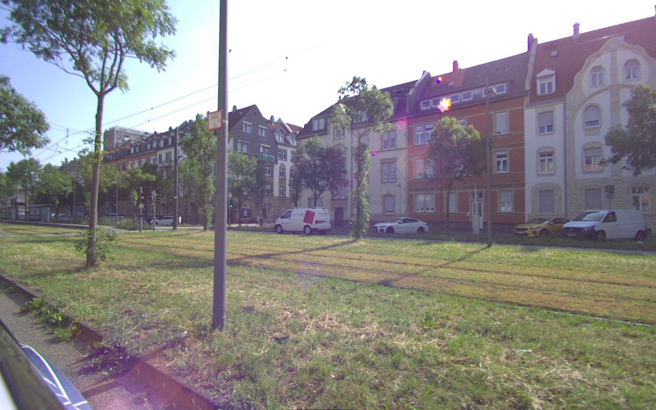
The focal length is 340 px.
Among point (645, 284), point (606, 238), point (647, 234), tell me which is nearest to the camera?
point (645, 284)

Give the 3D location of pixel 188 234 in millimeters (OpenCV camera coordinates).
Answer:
(-9282, 2027, 23460)

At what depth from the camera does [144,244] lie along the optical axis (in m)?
16.7

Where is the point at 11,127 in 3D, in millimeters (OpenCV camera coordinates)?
(-14178, -3380, 15505)

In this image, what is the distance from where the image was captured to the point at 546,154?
32.9 meters

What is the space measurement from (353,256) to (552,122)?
26807mm

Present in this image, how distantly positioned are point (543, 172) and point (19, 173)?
237 feet

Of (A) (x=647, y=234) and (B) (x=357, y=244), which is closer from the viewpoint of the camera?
(B) (x=357, y=244)

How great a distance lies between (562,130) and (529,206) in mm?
6578

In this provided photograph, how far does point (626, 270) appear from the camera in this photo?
27.1 feet

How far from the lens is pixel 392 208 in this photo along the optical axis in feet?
125

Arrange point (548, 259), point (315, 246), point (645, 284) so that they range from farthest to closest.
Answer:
1. point (315, 246)
2. point (548, 259)
3. point (645, 284)

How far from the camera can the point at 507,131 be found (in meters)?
31.1

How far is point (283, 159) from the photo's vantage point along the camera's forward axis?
6725 cm

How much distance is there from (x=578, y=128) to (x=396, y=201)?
17.0 metres

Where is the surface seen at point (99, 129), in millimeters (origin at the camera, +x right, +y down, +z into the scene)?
(-5137, -1657, 7848)

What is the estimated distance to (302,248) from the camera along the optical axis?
46.5 feet

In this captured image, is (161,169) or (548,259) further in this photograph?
(161,169)

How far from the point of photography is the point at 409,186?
3659 centimetres

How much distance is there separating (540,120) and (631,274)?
26.4 meters

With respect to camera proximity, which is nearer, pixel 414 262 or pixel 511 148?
pixel 414 262

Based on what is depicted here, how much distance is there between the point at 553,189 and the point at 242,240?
26.2m

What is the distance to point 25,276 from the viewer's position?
697cm
